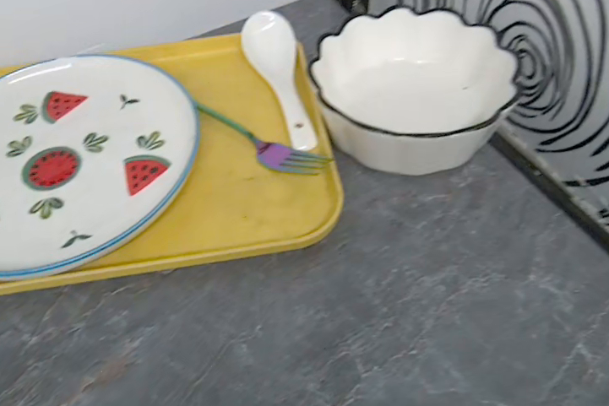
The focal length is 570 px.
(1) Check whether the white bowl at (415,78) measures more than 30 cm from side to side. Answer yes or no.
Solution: no
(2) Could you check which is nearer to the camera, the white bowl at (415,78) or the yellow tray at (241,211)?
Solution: the yellow tray
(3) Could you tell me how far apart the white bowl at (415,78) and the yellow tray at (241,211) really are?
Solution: 0.17 m
